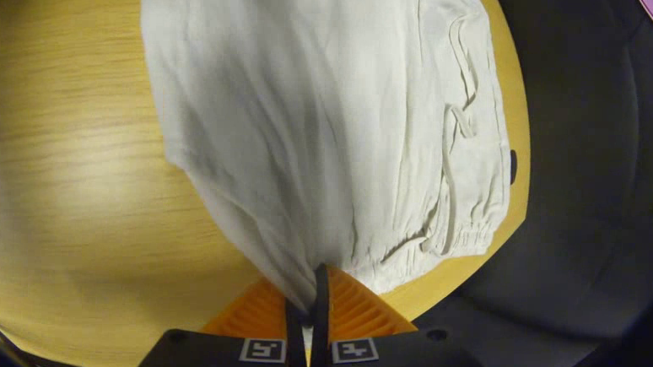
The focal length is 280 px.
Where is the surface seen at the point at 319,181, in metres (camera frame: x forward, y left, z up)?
(0.146, 0.004, 0.001)

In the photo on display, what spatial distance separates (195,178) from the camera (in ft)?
0.376

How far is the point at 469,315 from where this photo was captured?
0.414m

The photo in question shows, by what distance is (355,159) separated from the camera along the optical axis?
0.156 meters

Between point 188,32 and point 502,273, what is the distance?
2.018ft

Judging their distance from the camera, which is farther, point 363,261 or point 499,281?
point 499,281

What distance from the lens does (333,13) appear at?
129 mm

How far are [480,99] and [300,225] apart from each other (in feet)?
0.749

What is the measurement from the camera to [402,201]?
0.604 ft

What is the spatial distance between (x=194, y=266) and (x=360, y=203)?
103 millimetres

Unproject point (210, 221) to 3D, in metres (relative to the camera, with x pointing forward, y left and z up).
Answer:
(0.125, 0.057, -0.023)

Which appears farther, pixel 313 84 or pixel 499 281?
pixel 499 281

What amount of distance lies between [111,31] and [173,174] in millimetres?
88

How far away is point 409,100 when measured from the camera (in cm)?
17.1

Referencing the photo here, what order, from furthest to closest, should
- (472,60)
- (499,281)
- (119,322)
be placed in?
(499,281) > (472,60) > (119,322)

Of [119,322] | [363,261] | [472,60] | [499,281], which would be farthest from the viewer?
[499,281]

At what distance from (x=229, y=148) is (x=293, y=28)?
80mm

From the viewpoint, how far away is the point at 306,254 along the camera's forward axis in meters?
0.146

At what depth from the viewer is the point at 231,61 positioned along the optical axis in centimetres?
10.9

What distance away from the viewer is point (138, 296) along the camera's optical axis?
10.8 centimetres

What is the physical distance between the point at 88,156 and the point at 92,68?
48mm

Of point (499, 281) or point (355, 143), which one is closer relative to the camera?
point (355, 143)

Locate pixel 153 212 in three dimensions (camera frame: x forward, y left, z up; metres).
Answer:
(0.109, 0.081, -0.018)
